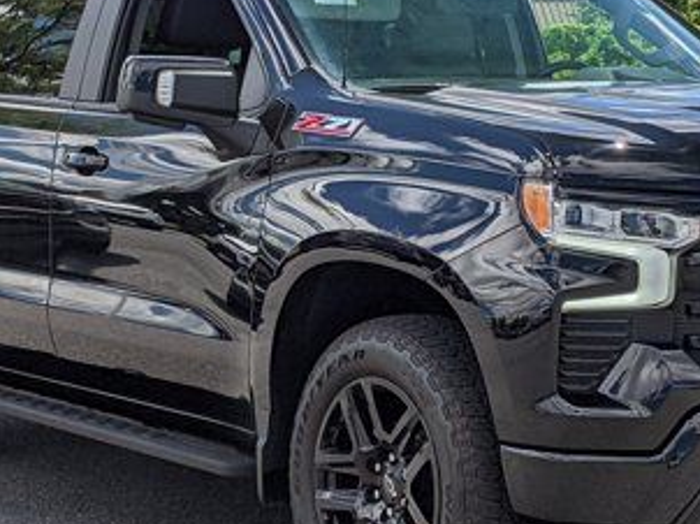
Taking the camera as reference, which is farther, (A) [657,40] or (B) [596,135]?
(A) [657,40]

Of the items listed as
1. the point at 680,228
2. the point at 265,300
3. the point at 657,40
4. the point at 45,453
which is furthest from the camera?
the point at 45,453

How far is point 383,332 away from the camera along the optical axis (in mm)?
5180

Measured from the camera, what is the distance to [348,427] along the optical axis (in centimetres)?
529

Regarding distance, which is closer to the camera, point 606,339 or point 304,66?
point 606,339

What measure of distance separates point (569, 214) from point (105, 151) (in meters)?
1.90

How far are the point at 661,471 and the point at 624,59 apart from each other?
2.04 meters

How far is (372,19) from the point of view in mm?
6004

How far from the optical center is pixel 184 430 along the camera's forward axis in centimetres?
606

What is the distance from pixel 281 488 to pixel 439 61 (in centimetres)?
133

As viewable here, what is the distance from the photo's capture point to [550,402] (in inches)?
187

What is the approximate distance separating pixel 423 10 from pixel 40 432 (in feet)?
10.2

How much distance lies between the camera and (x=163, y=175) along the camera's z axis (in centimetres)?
593

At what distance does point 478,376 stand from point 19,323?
6.99 feet

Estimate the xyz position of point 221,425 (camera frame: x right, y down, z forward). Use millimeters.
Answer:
(-364, 462, 5858)

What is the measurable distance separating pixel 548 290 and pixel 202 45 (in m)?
1.88

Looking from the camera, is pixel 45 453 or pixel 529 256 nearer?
pixel 529 256

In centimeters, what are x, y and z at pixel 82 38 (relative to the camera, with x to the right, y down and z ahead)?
(-85, -71, 660)

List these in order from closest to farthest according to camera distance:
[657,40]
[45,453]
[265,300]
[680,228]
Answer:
[680,228]
[265,300]
[657,40]
[45,453]

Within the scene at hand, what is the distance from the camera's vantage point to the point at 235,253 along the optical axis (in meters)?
5.63

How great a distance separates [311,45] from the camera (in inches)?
229

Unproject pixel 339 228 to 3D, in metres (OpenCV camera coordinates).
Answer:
(-0.03, -0.09, 5.24)

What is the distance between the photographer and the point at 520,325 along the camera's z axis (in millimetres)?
4768
